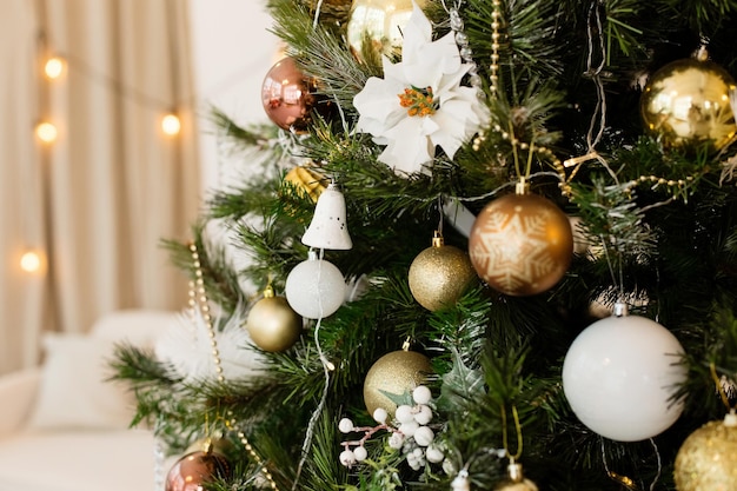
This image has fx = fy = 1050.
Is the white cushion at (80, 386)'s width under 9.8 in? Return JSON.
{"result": false}

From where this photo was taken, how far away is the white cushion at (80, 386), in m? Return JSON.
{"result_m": 3.987}

